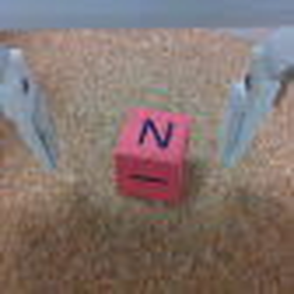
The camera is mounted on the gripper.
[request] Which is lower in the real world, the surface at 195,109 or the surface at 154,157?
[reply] the surface at 195,109
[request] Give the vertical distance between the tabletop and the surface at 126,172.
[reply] approximately 18 mm
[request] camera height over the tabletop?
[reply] approximately 172 mm
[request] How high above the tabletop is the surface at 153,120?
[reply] approximately 33 mm
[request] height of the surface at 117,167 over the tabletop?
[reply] approximately 21 mm
